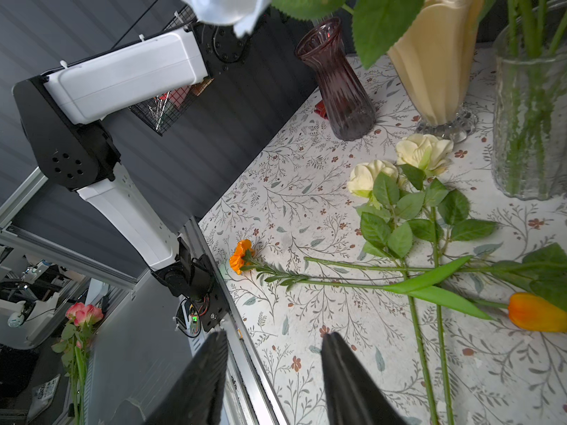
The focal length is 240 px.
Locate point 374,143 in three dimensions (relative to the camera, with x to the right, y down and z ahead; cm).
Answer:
(19.7, -14.1, 52.0)

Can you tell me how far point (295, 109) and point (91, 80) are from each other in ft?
2.209

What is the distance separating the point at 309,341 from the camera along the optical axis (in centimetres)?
38.3

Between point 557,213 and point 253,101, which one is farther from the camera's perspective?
point 253,101

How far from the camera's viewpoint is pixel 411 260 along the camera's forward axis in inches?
14.24

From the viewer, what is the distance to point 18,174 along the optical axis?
534mm

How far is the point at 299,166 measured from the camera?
2.052 ft

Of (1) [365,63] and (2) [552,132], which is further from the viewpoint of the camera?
(2) [552,132]

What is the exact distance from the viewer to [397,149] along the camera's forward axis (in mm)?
410

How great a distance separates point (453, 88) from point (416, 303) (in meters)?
0.288

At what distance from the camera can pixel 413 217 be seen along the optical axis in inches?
15.04

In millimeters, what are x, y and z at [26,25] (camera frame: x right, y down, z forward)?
(-522, -354, 458)

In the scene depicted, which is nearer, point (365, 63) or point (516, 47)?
point (365, 63)

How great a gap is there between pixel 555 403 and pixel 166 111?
2.304ft

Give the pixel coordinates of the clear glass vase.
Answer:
(543, 110)

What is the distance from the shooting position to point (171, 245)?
46.4 centimetres

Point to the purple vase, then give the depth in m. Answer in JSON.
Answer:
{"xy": [336, 81], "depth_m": 0.463}

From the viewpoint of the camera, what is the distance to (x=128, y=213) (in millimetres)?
381

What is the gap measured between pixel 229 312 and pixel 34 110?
0.430 metres
